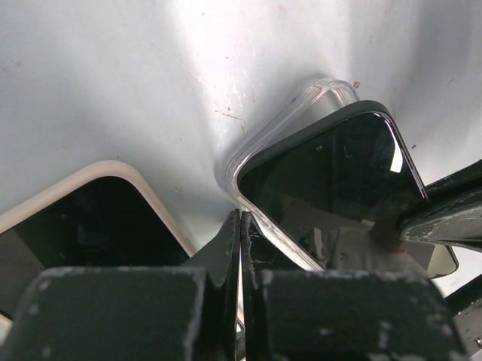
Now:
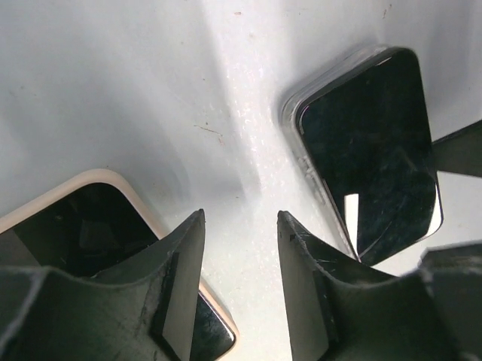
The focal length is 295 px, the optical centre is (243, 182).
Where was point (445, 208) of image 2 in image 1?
hidden
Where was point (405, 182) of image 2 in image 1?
moved
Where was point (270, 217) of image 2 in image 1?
hidden
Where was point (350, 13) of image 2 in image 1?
out of view
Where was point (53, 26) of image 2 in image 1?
out of view
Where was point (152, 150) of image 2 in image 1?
[168, 138]
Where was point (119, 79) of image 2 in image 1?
[131, 56]
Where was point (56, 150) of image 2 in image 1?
[60, 138]
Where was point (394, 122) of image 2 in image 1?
moved
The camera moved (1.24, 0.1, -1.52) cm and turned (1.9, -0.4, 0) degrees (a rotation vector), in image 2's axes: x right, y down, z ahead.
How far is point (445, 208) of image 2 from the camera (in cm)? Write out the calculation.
Same point in image 1: hidden, so can't triangulate
Depth by eye ≈ 25.4 cm
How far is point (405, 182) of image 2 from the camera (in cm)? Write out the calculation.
Same point in image 1: it moved, so can't triangulate
Depth by eye ≈ 19.0 cm
